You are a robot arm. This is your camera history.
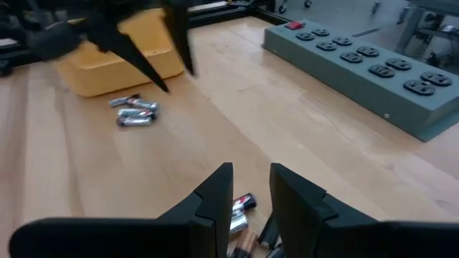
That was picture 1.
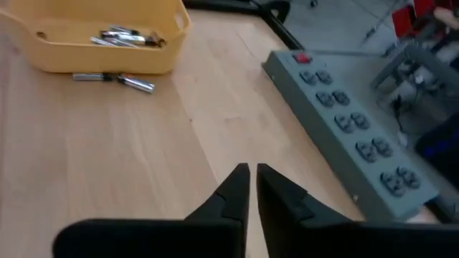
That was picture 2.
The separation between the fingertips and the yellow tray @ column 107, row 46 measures 25 centimetres.
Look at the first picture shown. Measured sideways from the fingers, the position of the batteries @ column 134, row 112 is 14 centimetres left.
